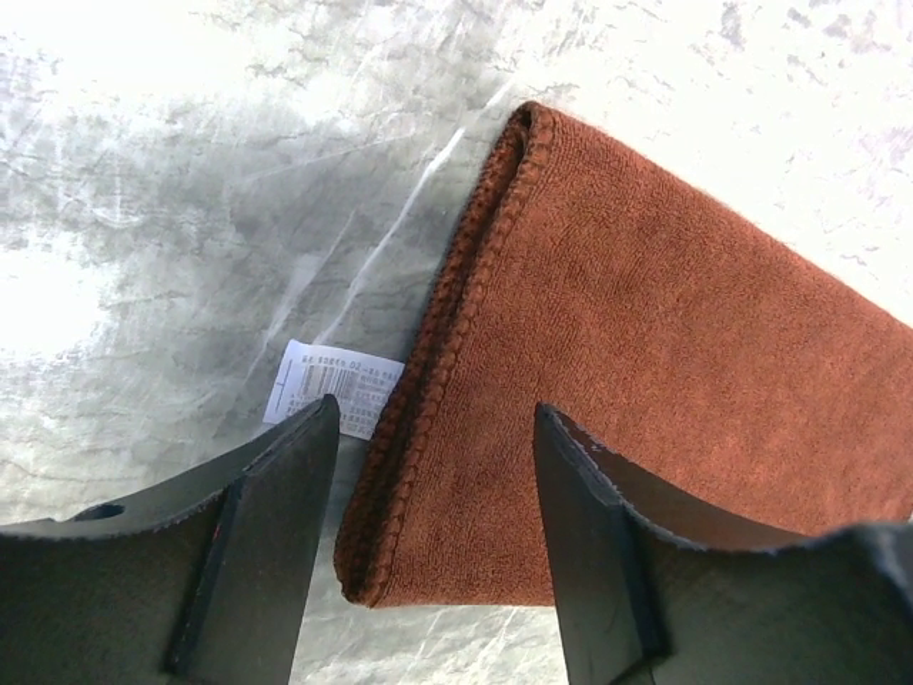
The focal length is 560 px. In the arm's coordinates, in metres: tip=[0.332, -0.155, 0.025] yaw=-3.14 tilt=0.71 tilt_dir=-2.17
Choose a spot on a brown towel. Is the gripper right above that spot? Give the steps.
Brown towel: pixel (604, 293)
Going straight down, the gripper lands at: (432, 412)
Offset right in the image ≈ 0.054 m
Offset up in the image ≈ 0.028 m
Image right, in the arm's axes = (cos(yaw), sin(yaw)) = (cos(-3.14), sin(-3.14)) = (-1.000, -0.002)
Image up, in the arm's axes = (-sin(yaw), cos(yaw)) = (0.002, -1.000)
Move = offset right * image right + offset up * image up = 0.054 * (-1.000, -0.002) + 0.028 * (0.002, -1.000) = (-0.054, -0.028) m
New position = tip + move = (0.332, -0.155) + (-0.054, -0.028) = (0.278, -0.183) m
Length of the move = sqrt((-0.054)^2 + (-0.028)^2) = 0.061 m
Lined up (within 0.02 m)? 0.061 >= 0.02, so no
